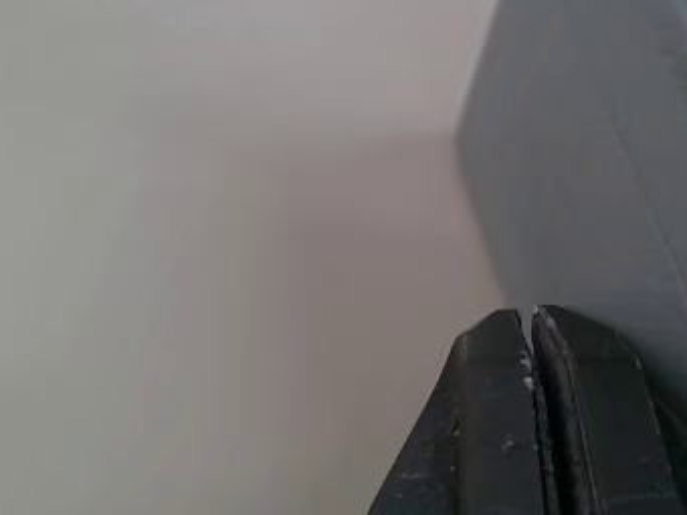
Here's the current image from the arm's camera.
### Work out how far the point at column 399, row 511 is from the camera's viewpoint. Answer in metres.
It's about 0.064 metres away.

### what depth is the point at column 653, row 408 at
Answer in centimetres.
Roughly 7.0 centimetres.

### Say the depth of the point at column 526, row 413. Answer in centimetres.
That's 7.1 centimetres.

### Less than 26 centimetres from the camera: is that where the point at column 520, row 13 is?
yes

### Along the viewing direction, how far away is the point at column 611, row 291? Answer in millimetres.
Depth: 86 millimetres.

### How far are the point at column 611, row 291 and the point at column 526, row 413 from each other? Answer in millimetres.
Around 22 millimetres.

